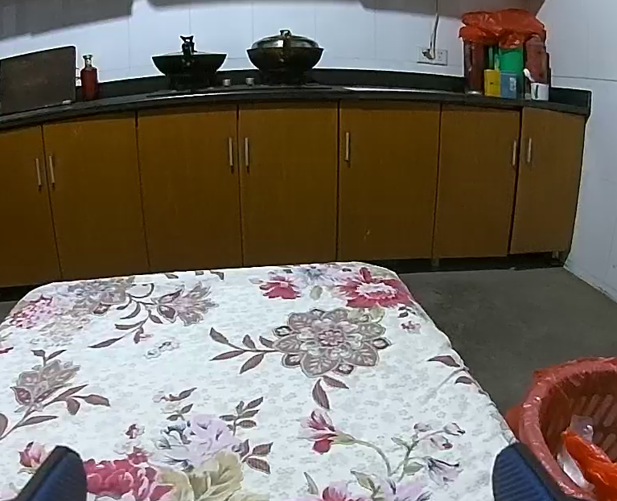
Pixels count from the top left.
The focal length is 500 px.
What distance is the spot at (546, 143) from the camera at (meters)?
roughly 1.991 meters

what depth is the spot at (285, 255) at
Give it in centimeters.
roughly 198.4 centimeters

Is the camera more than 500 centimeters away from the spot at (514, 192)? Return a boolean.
false

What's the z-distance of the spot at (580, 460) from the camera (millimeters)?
roughly 318 millimeters

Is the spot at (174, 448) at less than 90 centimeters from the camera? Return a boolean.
true

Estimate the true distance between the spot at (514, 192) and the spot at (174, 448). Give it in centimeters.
roughly 201.0 centimeters

